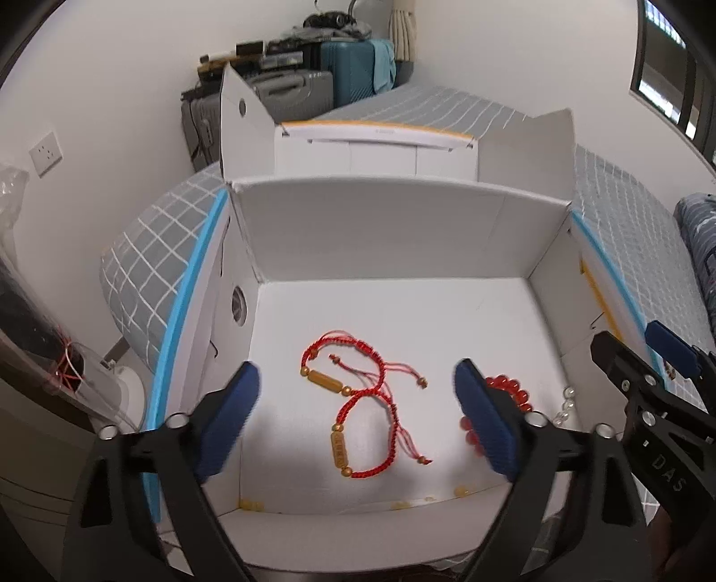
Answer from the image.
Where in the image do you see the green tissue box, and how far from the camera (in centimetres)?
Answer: There isn't a green tissue box in this view.
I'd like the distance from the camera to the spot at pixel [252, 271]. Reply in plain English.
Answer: It's about 25.7 centimeters away.
